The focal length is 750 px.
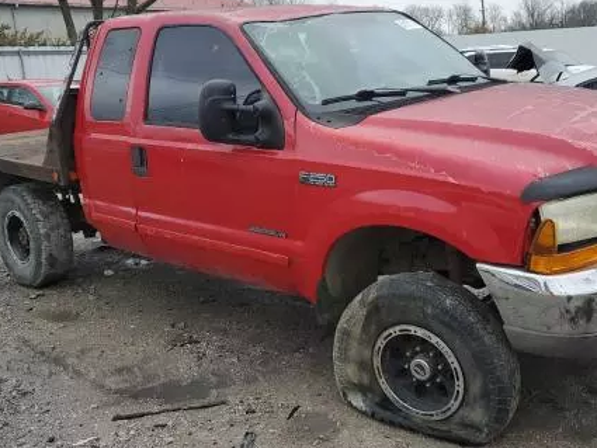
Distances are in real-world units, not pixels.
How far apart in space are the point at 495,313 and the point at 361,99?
1283 mm

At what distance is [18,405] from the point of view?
4.09 m

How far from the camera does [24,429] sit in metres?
3.82

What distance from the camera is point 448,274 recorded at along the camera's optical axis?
142 inches

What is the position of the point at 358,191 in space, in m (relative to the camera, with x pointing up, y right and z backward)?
(0.15, 0.27, -3.39)

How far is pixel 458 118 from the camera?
3.42m

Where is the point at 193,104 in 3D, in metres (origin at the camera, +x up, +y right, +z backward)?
(0.66, -0.58, -4.24)

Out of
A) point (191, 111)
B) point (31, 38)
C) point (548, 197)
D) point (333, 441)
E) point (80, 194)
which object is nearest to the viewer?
point (548, 197)

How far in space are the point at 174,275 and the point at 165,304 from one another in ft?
2.14

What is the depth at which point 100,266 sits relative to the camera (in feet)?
21.9

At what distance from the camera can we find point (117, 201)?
4.89 meters

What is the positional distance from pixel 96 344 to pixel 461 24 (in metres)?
55.8

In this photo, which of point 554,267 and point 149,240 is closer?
point 554,267

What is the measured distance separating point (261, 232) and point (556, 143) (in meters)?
1.59

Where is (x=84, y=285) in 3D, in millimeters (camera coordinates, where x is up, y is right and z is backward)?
(-497, -1705, -6141)

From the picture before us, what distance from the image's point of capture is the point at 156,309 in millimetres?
5462

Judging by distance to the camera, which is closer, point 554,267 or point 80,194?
point 554,267

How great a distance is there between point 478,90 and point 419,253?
1064 mm

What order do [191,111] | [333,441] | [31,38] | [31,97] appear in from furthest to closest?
[31,38] → [31,97] → [191,111] → [333,441]

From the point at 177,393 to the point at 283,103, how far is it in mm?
1670

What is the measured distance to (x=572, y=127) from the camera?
3242mm

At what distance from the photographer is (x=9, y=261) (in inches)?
244

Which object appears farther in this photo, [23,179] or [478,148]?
[23,179]
